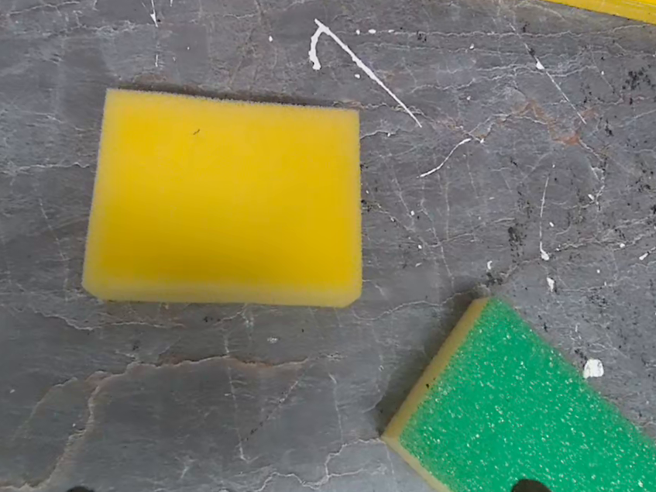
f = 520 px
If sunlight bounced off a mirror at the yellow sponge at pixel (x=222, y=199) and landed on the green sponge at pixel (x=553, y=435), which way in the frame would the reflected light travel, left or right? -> Right.
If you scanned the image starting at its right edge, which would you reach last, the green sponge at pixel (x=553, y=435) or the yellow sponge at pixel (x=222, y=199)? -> The yellow sponge.
